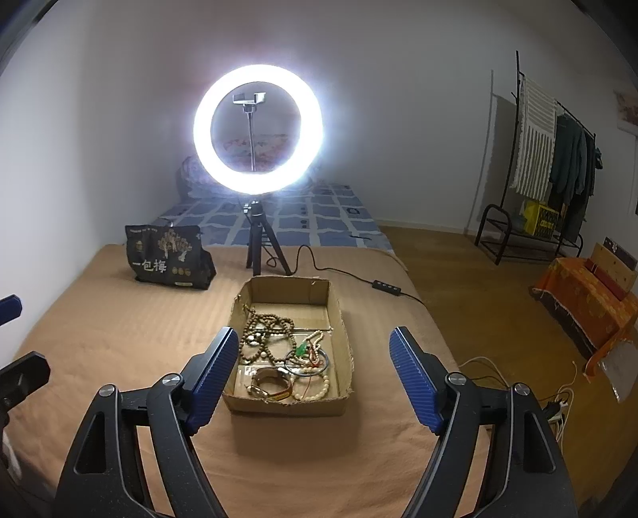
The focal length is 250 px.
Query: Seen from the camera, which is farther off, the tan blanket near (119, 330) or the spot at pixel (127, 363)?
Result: The tan blanket near (119, 330) is the farther one.
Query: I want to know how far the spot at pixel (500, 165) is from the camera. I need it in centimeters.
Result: The spot at pixel (500, 165) sits about 155.2 cm away.
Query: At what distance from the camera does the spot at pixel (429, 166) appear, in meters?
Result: 1.606 m.
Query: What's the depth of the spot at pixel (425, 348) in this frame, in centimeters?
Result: Estimated at 40.4 cm.
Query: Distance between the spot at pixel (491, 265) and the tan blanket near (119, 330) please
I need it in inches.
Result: Just about 76.9 in.
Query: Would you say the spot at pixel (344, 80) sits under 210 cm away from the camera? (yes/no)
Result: yes
